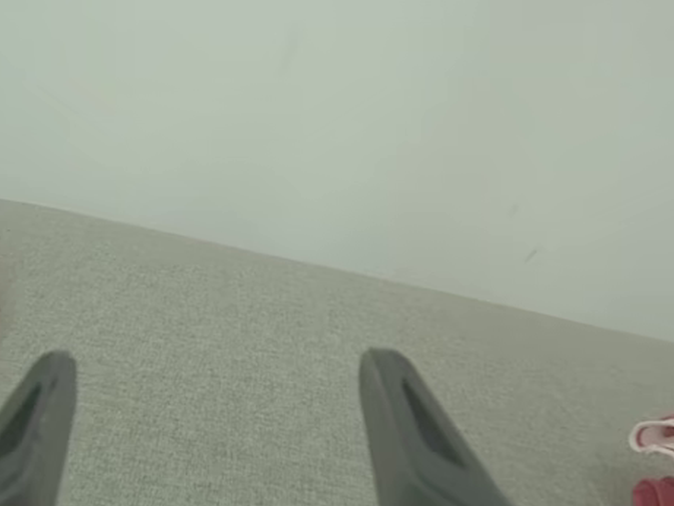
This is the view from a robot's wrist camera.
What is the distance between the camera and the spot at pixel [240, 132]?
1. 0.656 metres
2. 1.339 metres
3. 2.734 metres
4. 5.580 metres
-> 1. 0.656 metres
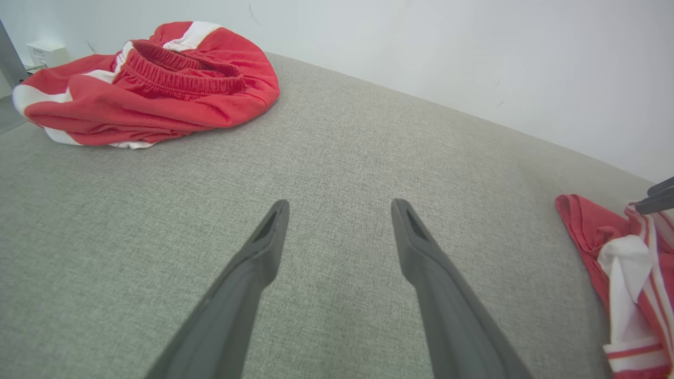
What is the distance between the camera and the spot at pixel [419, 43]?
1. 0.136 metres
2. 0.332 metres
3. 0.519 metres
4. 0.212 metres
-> 3. 0.519 metres
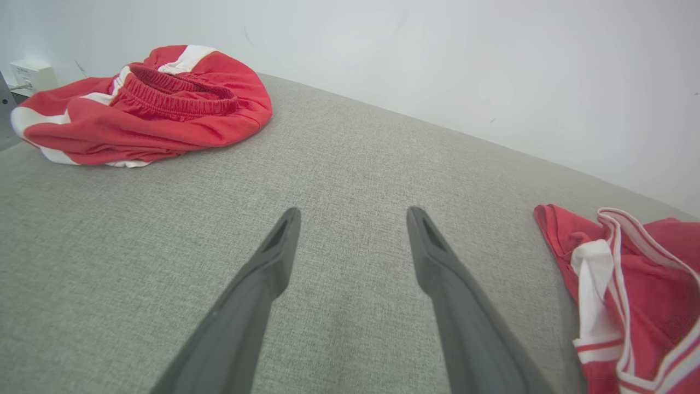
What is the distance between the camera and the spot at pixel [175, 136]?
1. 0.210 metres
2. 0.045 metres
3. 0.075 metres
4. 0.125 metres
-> 1. 0.210 metres
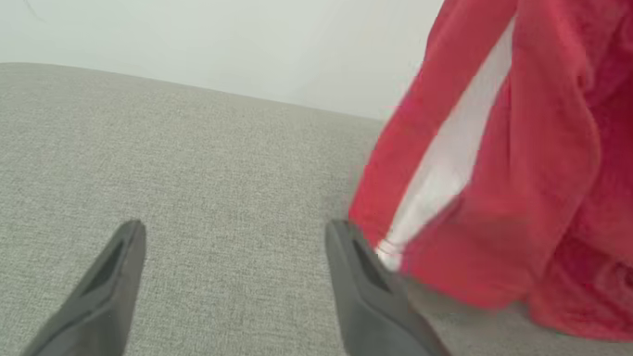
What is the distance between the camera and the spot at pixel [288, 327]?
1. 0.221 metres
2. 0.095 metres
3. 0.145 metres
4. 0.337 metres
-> 1. 0.221 metres
